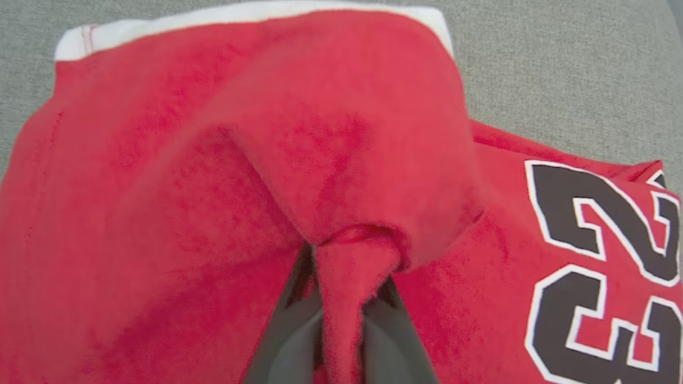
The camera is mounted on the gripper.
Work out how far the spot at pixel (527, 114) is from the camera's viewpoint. 22.9 cm
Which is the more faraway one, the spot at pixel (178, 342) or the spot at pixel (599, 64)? the spot at pixel (599, 64)
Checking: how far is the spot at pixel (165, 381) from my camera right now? 13.1 cm
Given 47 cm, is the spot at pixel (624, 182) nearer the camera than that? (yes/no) yes
